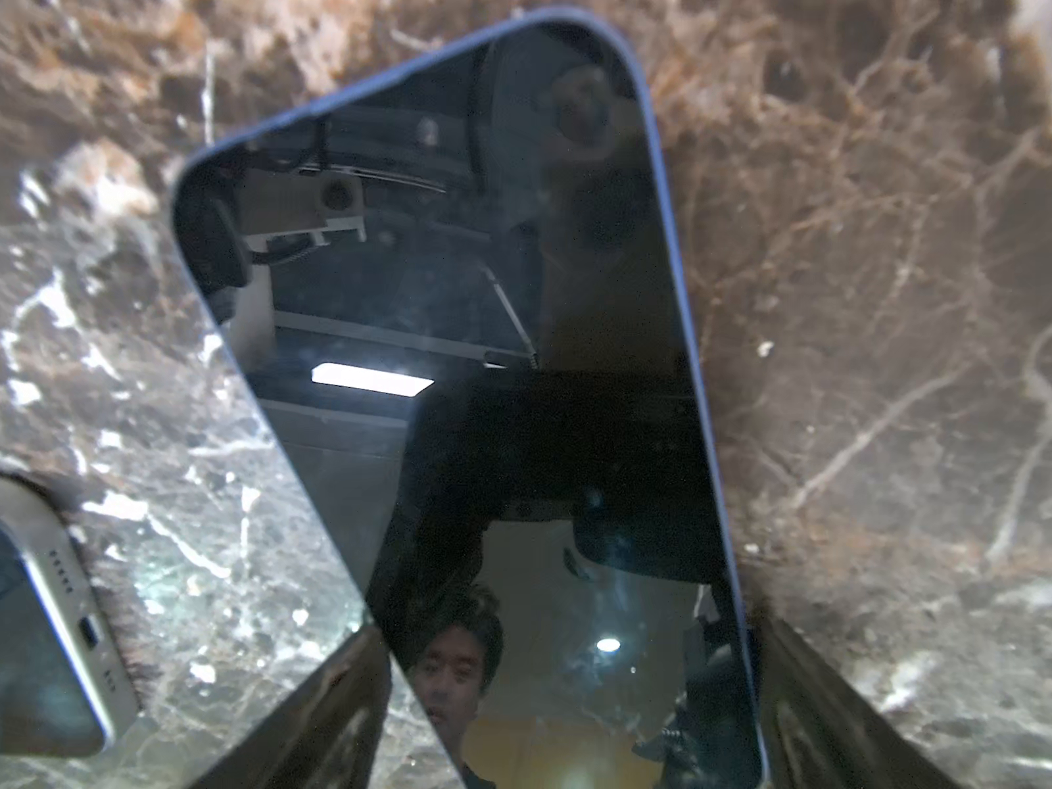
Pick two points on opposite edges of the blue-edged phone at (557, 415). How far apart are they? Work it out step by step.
True span ≈ 7.8 cm
Opposite edges: (293, 464), (701, 389)
Span in the image = √((701 − 293)² + (464 − 389)²) = 415 px
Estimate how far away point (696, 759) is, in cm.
10.3
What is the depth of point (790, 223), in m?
0.068
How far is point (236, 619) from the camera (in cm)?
9.9
